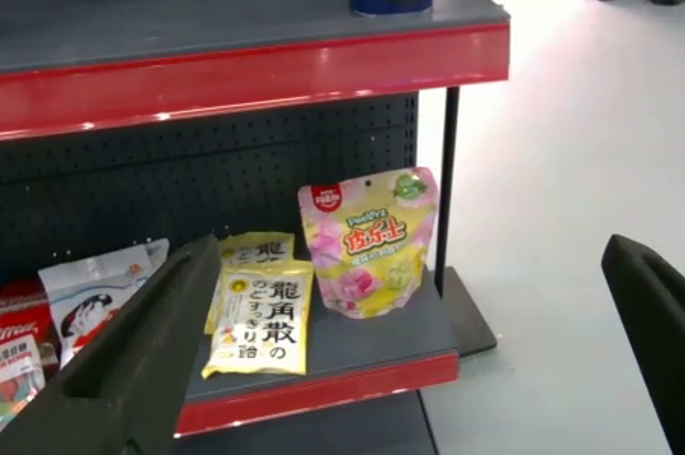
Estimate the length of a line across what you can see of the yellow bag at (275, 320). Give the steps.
Actual size ~ 11.9 cm
Edge pixels: (219, 316), (307, 323)
Apparent size = sqrt((307 - 219)**2 + (323 - 316)**2) = 88 px
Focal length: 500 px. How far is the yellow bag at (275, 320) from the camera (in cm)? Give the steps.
Depth = focal length * actual size / apparent size = 500 * 11.9 / 88 = 67.6 cm
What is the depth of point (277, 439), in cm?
101.3
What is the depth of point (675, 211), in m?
1.660
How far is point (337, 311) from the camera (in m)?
0.714
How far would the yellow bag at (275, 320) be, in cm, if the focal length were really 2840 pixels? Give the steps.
Depth = focal length * actual size / apparent size = 2840 * 11.9 / 88 = 384.0 cm
